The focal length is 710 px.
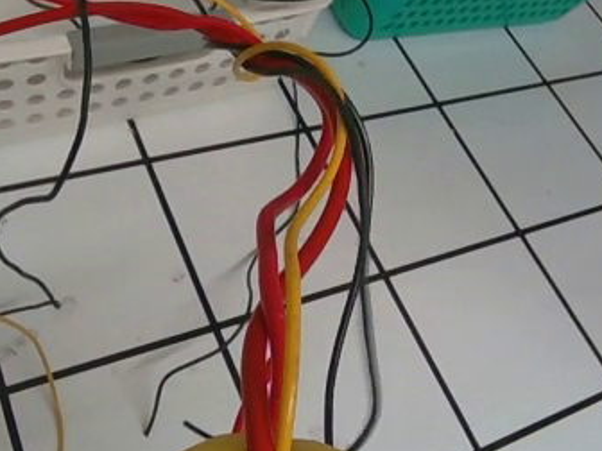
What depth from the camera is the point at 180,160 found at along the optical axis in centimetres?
38.2

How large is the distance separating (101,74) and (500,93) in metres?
0.283

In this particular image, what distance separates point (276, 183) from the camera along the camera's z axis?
39.3 cm

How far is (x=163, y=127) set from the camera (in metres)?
0.390

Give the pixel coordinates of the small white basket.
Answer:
(22, 81)

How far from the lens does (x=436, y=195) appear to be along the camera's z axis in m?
0.427

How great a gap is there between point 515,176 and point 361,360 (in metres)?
0.175

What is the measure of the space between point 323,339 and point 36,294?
13.9 centimetres

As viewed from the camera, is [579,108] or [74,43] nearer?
[74,43]

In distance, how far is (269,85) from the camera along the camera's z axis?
16.85 inches

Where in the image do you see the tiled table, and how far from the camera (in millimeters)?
(541, 323), 401 millimeters

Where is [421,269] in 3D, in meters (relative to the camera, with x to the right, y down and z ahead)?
(0.066, 0.024, 0.395)

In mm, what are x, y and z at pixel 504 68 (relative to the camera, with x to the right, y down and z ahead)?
(143, -111, 508)

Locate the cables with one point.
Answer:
(287,253)

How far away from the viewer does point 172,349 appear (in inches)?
12.83

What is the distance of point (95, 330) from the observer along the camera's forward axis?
0.319 metres

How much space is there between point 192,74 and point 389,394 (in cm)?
19.1

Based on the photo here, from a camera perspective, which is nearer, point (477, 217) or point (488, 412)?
point (488, 412)

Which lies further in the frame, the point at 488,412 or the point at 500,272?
the point at 500,272

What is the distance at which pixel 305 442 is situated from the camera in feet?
0.290
